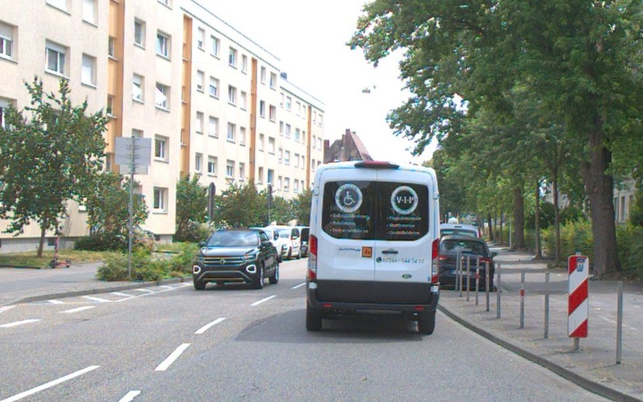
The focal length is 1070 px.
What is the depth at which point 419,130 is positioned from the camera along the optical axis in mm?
75625

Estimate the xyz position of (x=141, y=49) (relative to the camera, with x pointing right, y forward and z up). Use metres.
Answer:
(-9.42, 57.00, 7.59)

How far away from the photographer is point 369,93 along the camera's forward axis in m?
61.1

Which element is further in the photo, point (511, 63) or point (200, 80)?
point (200, 80)

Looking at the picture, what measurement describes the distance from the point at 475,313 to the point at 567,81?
41.4 feet

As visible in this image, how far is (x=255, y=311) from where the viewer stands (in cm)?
2026

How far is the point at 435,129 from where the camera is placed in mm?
72437

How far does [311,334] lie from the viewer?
15572 millimetres

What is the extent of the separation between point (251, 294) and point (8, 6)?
877 inches

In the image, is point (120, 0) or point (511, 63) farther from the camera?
point (120, 0)

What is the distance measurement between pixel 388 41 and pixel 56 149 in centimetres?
1225

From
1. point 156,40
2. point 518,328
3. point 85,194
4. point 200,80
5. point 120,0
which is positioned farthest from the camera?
point 200,80

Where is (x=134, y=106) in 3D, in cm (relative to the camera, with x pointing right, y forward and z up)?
(-966, 5613, 464)

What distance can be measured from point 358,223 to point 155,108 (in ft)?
149

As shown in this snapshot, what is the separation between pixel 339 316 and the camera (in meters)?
16.2

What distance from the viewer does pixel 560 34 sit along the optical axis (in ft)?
100

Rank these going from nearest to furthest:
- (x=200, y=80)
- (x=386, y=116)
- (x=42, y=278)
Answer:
(x=42, y=278)
(x=386, y=116)
(x=200, y=80)

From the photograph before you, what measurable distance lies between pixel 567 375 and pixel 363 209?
448 centimetres

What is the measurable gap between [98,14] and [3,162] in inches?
613

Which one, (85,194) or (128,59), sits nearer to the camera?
(85,194)

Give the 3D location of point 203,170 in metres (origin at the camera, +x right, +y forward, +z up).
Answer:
(-8.43, 76.99, 2.02)

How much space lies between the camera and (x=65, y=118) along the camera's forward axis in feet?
129

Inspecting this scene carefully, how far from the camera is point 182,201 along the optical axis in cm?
6620
